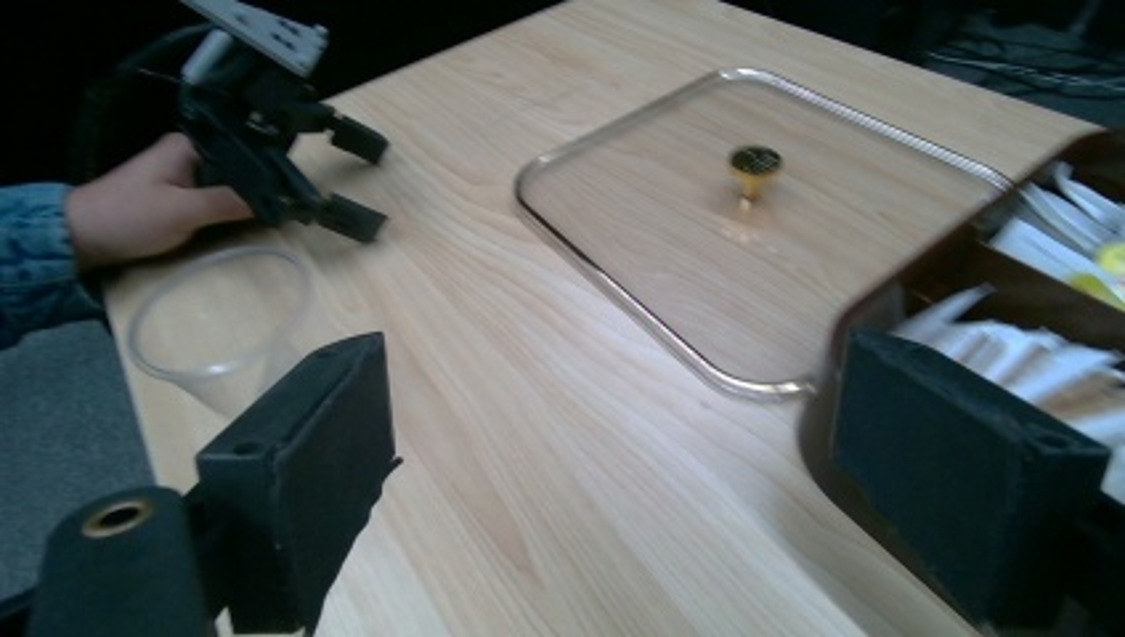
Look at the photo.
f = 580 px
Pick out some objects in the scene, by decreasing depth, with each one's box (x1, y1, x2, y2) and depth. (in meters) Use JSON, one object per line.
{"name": "clear tray", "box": [515, 69, 1011, 398], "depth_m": 0.386}
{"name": "gold knob", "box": [730, 146, 783, 202], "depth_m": 0.357}
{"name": "brown box", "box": [801, 130, 1125, 634], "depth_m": 0.078}

